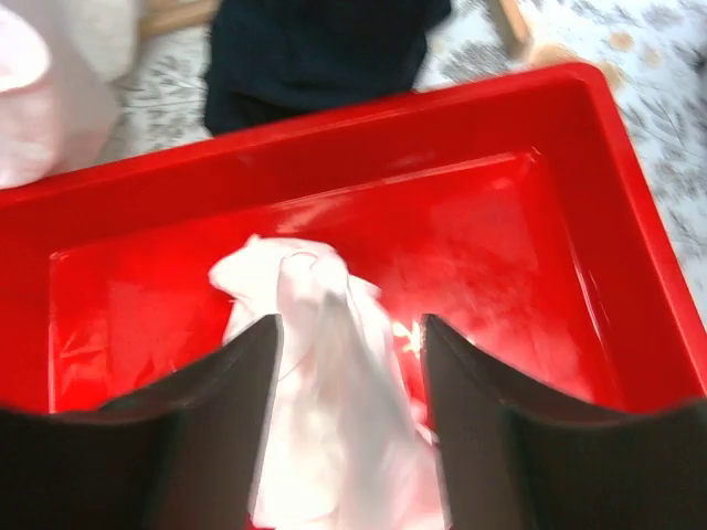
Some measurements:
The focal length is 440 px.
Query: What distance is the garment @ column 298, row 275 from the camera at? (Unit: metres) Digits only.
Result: 0.282
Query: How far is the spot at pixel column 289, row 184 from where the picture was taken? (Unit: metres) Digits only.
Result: 0.319
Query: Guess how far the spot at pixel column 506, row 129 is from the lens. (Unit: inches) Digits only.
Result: 11.8
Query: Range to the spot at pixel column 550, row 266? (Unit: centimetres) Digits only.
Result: 30.6
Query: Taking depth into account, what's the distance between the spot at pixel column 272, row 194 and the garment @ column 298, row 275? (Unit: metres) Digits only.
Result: 0.080
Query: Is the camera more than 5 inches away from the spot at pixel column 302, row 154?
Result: Yes
